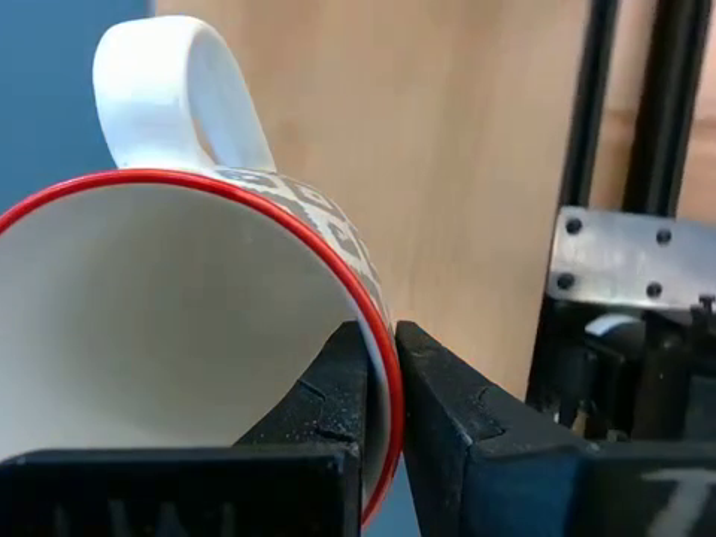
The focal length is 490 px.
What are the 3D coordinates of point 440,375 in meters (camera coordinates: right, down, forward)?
(0.013, 0.017, 0.078)

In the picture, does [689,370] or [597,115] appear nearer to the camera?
[689,370]

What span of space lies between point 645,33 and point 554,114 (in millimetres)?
104

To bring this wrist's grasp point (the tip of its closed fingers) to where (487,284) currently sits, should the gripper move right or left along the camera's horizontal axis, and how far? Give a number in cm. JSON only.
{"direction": "right", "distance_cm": 5.5}

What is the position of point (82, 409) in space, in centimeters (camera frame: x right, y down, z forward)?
(-6.1, 3.1, 10.5)

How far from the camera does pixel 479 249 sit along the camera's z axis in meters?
0.237

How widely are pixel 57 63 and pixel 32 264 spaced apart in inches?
8.11

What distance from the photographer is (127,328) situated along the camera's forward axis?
112 millimetres

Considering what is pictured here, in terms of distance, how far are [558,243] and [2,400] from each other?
26.0cm

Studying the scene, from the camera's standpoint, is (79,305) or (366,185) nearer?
(79,305)

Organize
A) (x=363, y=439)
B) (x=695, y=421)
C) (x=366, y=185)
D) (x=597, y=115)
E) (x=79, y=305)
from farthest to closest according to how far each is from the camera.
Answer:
(x=597, y=115), (x=366, y=185), (x=695, y=421), (x=79, y=305), (x=363, y=439)

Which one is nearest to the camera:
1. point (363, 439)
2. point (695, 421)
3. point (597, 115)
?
point (363, 439)

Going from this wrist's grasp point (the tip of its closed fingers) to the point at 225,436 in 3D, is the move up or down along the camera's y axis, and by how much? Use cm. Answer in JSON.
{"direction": "down", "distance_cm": 2.3}

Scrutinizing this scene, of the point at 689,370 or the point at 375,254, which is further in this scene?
the point at 375,254

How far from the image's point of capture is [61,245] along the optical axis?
0.096 metres

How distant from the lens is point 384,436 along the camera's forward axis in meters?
0.084

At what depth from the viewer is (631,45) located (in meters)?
0.281

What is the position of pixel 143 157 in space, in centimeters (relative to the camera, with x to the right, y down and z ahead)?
(-4.3, -2.2, 9.7)

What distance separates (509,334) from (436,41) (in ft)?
0.471

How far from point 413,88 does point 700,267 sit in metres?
0.205

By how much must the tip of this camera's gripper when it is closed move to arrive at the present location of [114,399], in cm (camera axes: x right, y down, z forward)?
(-6.3, 1.2, 0.1)

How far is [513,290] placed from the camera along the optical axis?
9.47 inches

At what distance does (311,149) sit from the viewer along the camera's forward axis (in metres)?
0.223

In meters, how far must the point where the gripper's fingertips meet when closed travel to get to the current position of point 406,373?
0.024

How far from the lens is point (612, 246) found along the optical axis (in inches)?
11.04

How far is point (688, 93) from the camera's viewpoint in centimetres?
27.5

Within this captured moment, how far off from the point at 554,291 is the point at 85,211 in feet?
0.810
